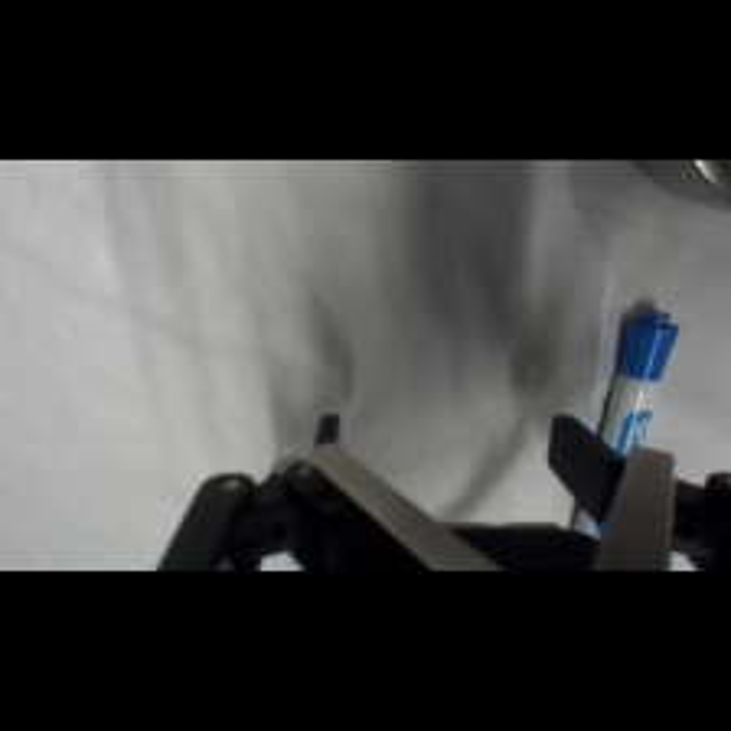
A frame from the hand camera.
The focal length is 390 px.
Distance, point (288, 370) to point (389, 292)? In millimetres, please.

63 mm

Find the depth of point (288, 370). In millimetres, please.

197 mm

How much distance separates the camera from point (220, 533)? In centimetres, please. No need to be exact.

8 cm

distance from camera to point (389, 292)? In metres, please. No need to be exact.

0.18 m

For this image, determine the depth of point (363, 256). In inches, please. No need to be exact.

7 in

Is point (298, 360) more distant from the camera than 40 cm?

No

